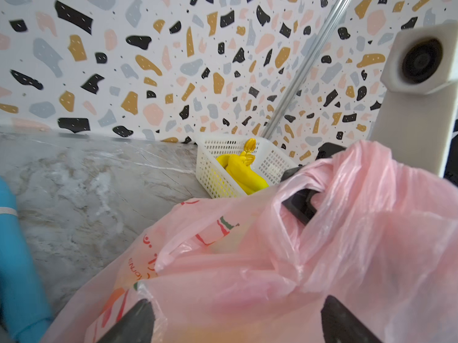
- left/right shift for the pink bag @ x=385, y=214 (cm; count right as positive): 6
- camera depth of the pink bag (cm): 9
